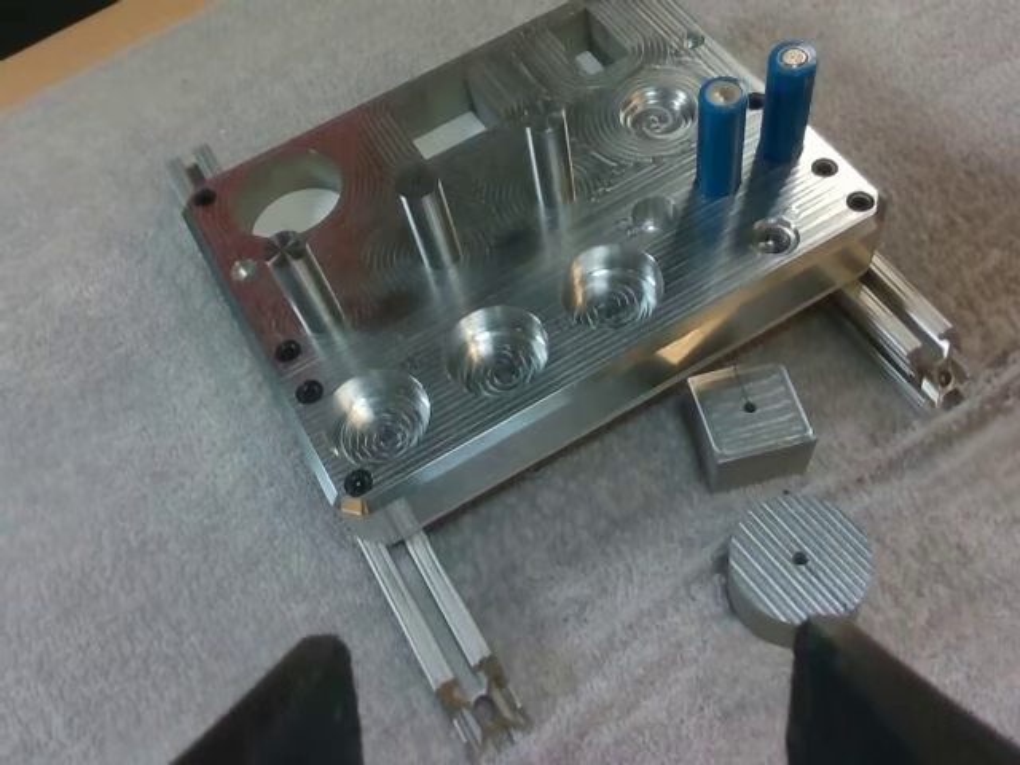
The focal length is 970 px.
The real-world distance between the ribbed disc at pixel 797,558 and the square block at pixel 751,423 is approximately 6 centimetres.
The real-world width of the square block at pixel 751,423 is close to 4 centimetres.
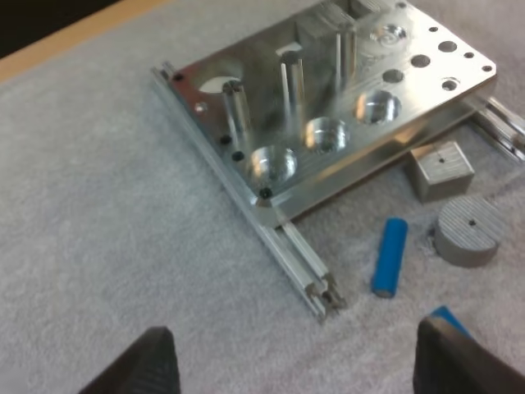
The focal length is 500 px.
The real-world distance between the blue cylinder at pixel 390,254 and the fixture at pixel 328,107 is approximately 14 centimetres.
